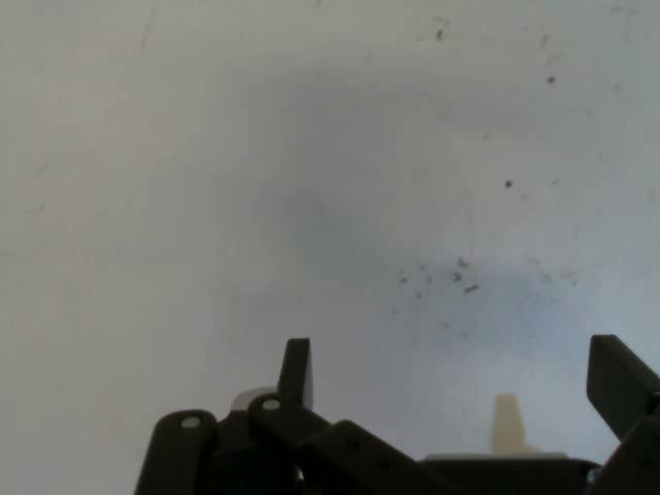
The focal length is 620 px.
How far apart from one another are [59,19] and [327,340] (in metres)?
0.217

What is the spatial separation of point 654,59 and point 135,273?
0.255m

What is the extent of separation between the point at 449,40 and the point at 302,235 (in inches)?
4.59

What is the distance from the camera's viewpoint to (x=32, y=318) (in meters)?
0.289

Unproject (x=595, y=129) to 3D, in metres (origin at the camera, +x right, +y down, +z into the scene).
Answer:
(0.117, -0.053, 0.278)

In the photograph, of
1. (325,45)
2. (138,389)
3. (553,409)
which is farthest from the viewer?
(325,45)

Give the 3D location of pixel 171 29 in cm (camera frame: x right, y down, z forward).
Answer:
(-7.9, -11.1, 31.6)

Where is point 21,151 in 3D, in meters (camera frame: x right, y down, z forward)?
(-0.151, -0.048, 0.309)

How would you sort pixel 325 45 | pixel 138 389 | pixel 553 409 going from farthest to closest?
pixel 325 45 → pixel 138 389 → pixel 553 409

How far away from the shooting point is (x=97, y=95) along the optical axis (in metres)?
0.312

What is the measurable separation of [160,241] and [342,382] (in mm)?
107

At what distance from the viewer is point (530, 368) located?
255mm

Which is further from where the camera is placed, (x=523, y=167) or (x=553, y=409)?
(x=523, y=167)

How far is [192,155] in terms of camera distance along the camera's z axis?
299 mm

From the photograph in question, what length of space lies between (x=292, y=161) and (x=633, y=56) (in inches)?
6.37

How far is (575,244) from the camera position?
0.266 m

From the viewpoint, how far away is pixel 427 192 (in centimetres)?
28.1

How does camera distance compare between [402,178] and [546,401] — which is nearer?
[546,401]

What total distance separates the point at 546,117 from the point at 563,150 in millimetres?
17

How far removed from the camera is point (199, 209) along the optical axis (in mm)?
292

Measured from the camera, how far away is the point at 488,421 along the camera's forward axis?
0.825 ft

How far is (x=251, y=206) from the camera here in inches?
11.41
